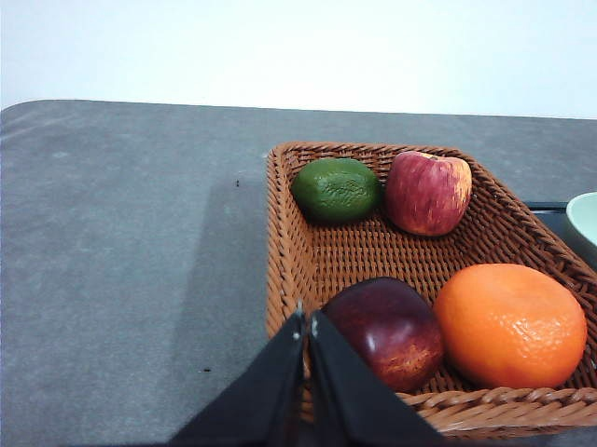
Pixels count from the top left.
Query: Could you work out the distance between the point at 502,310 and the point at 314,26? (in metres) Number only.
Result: 0.569
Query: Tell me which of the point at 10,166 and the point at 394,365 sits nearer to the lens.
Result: point at 394,365
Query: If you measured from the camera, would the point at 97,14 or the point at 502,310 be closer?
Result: point at 502,310
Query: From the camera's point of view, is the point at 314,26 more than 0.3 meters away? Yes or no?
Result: yes
